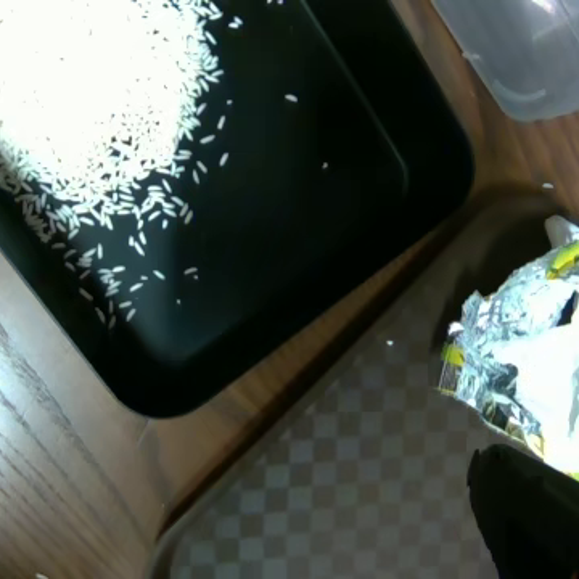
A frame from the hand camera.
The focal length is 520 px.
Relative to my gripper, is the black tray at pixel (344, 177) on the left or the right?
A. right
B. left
A

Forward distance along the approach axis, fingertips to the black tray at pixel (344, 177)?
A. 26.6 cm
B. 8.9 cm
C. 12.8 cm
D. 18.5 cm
D

